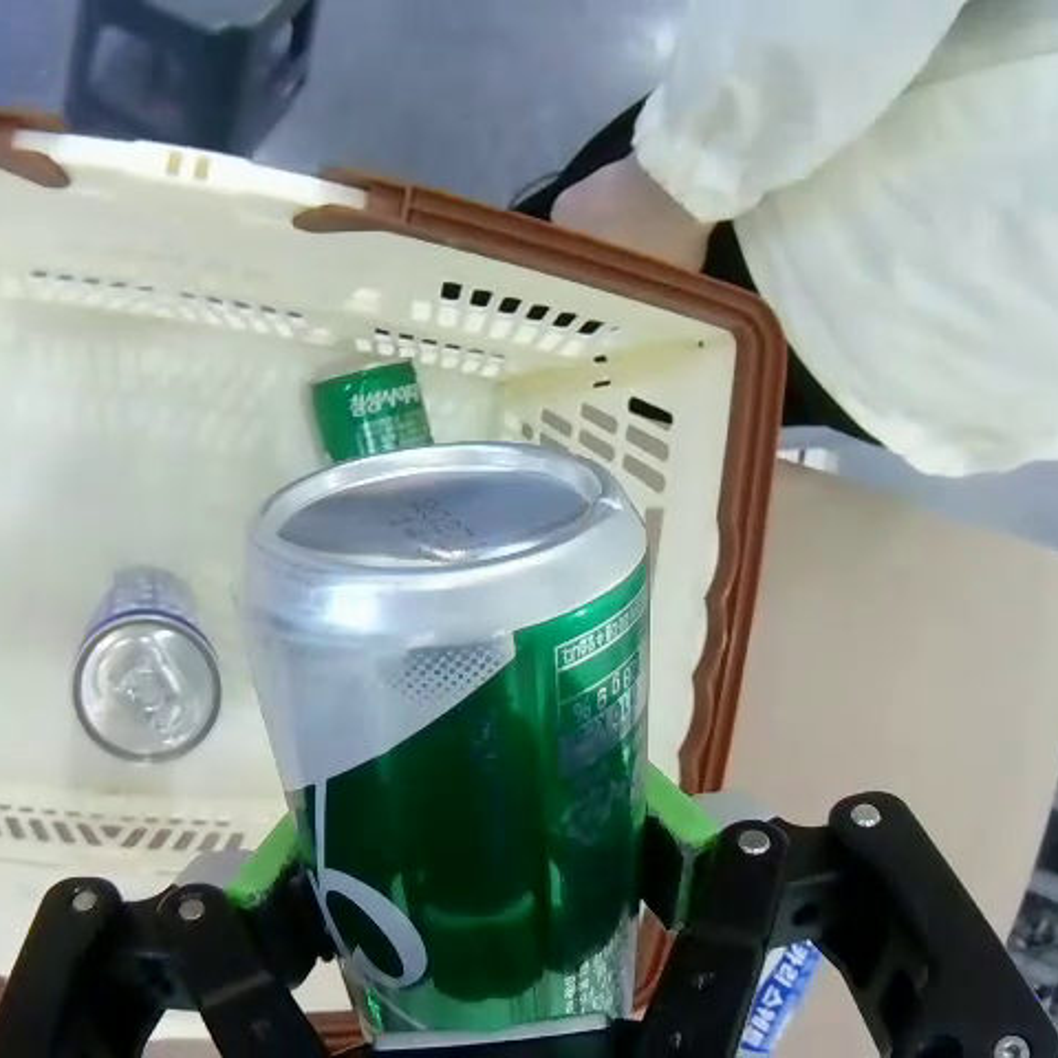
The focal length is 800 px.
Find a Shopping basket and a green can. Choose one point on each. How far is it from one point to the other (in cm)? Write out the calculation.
Shopping basket: pixel (25, 347), depth ≈ 34.2 cm
Green can: pixel (369, 408), depth ≈ 35.5 cm
Offset in the image plane ≈ 17.0 cm
Depth offset = 35.5 − 34.2 = 1.3 cm
Total distance = √(offset in the image plane² + depth offset²) = √(17.0² + 1.3²) = 17.0 cm
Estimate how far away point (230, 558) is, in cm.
38.5
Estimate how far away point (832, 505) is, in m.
0.530
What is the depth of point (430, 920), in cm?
10.0
